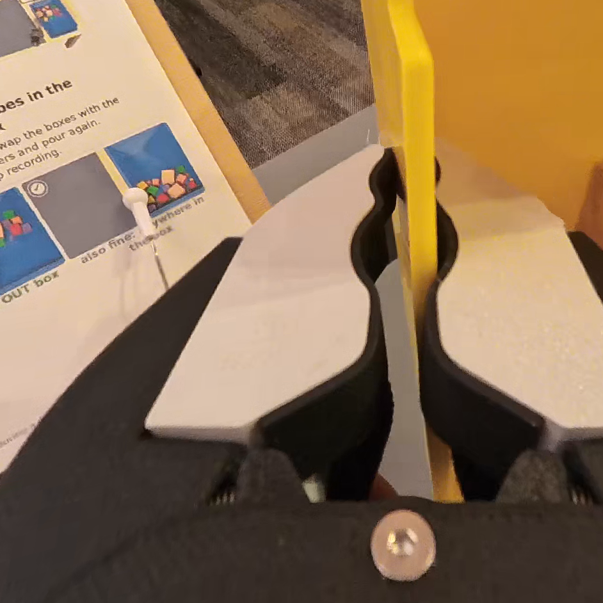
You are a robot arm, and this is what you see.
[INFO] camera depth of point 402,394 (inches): 16
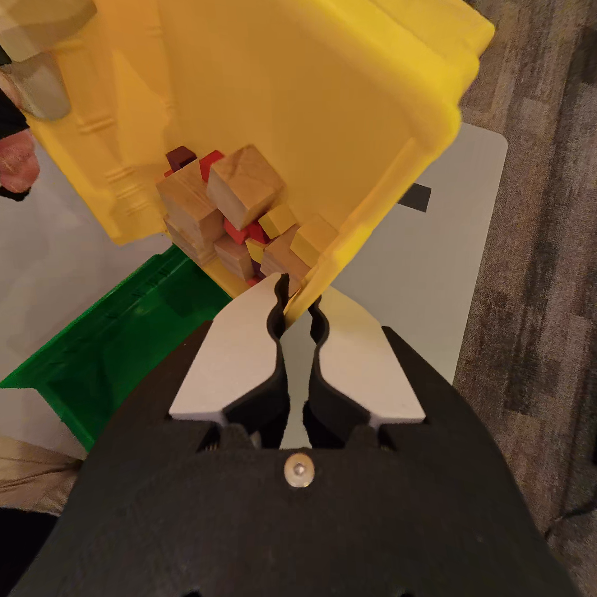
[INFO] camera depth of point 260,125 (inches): 6
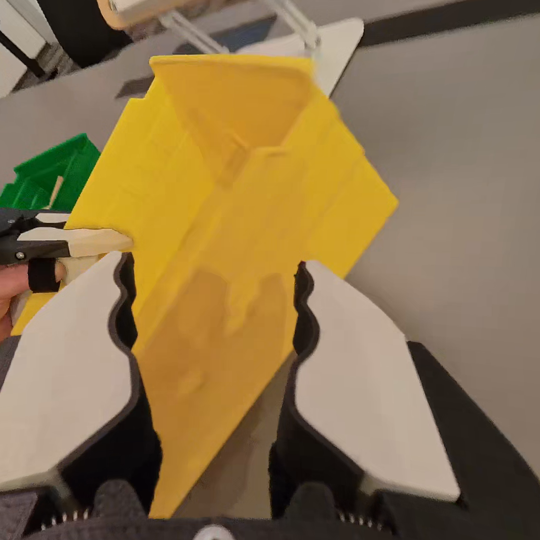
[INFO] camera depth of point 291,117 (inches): 8
